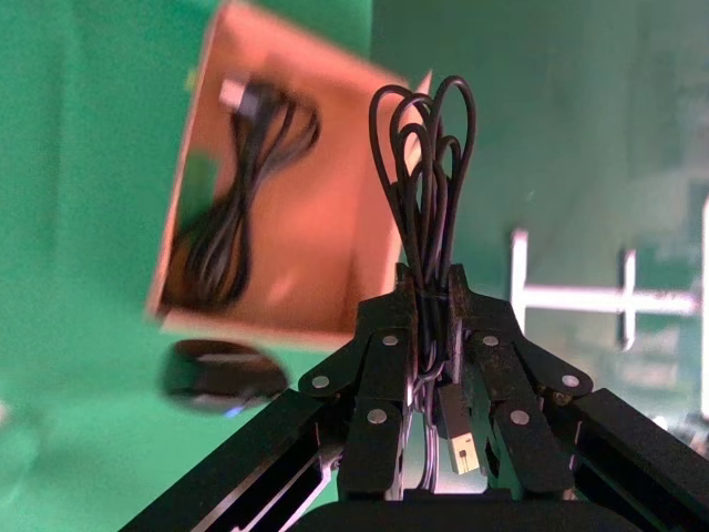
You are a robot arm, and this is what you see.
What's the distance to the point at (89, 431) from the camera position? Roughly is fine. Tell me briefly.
Maybe 35 cm.

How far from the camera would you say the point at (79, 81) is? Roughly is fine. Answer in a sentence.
The point at (79, 81) sits about 35 cm away.

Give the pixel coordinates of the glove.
I don't see any glove in this image.

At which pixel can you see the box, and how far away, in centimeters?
(361, 238), 48 cm

